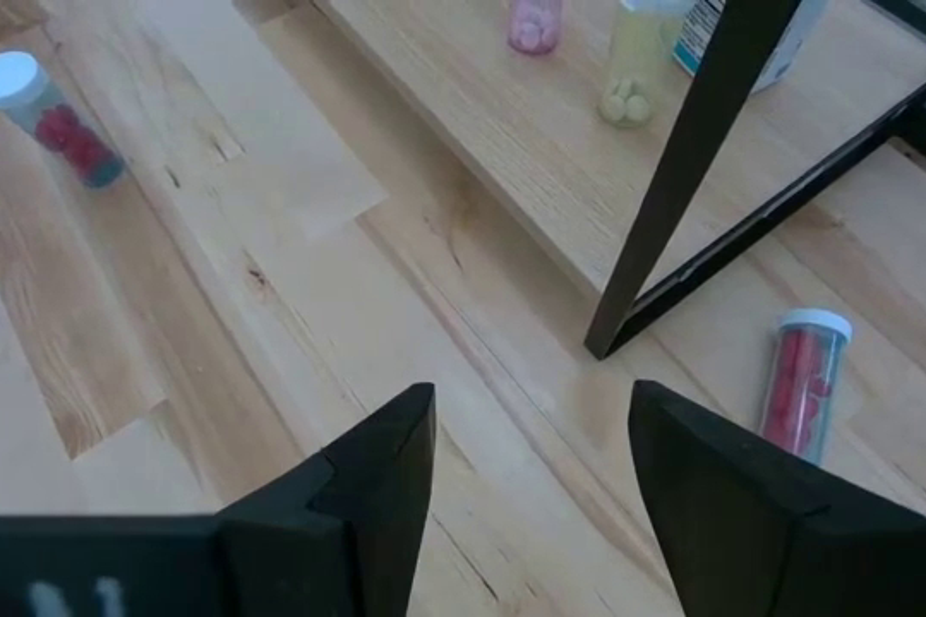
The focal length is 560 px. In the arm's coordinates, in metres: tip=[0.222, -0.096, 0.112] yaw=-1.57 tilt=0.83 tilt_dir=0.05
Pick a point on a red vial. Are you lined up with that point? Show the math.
Red vial: at (798, 386)
Spot straight below the gripper: (527, 499)
Offset right in the image ≈ 0.109 m
Offset up in the image ≈ 0.040 m
Image right, in the arm's axes = (cos(yaw), sin(yaw)) = (cos(-1.57), sin(-1.57)) = (0.001, -1.000)
Image up, in the arm's axes = (-sin(yaw), cos(yaw)) = (1.000, 0.001)
Move = offset right · image right + offset up · image up = 0.109 · (0.001, -1.000) + 0.040 · (1.000, 0.001) = (0.040, -0.109) m
New position = tip + move = (0.222, -0.096) + (0.040, -0.109) = (0.262, -0.205) m
Distance to move = √(0.040² + (-0.109)²) = 0.116 m
Lined up (within 0.02 m)? 0.116 ≥ 0.02, so no
